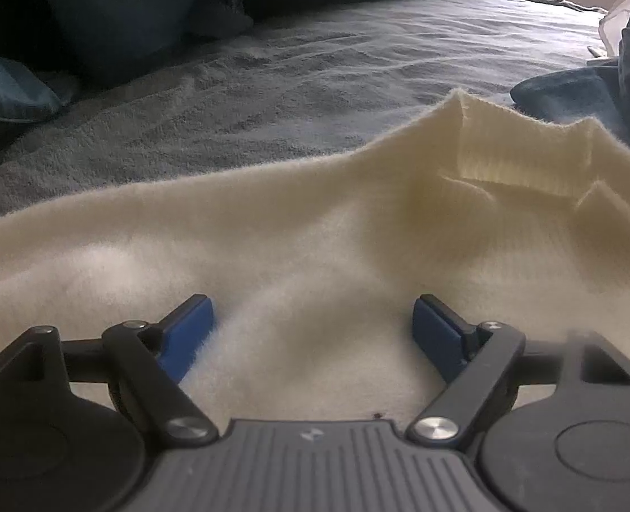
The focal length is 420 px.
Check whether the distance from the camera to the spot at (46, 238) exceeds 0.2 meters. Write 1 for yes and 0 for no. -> 0
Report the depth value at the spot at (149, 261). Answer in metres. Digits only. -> 0.144
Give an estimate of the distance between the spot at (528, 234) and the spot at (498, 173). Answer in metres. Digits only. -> 0.036
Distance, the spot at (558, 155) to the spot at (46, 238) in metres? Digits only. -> 0.235
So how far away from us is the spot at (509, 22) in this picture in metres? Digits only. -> 0.562
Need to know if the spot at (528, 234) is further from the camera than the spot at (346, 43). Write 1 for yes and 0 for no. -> 0
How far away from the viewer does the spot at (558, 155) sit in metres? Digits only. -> 0.177
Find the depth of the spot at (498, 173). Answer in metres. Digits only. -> 0.185
